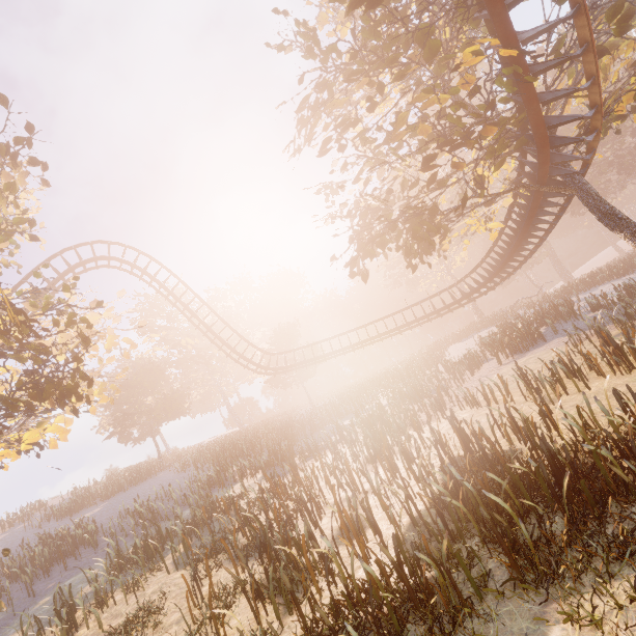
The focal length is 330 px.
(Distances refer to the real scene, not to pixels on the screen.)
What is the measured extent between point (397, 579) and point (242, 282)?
7386cm

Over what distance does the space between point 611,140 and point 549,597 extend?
180 feet

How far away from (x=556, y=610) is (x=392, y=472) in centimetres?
571

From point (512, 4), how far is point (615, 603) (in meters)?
11.3

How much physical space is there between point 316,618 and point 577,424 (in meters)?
6.43

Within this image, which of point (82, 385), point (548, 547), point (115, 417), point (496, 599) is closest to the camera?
point (496, 599)

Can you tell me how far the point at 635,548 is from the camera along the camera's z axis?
4.52 m

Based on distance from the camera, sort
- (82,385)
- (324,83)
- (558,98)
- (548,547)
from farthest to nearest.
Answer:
(324,83)
(82,385)
(558,98)
(548,547)

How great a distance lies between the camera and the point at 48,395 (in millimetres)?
8894

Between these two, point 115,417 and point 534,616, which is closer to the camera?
point 534,616

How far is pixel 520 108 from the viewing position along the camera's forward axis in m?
10.6

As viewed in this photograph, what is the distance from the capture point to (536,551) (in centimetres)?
491

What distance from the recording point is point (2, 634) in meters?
11.3

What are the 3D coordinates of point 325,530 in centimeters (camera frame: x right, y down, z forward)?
(19, 563, 889)

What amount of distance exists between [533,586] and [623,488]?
8.04ft

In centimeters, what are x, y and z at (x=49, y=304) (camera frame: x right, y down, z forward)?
(-718, -37, 887)

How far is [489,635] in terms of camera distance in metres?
4.28

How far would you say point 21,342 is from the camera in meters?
8.89

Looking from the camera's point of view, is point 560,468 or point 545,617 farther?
point 560,468

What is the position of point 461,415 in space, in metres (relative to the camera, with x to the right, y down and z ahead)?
(5.50, 3.74, 12.80)

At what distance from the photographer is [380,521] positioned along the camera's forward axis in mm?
8023

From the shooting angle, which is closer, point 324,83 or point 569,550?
point 569,550

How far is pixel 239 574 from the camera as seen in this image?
8427 millimetres
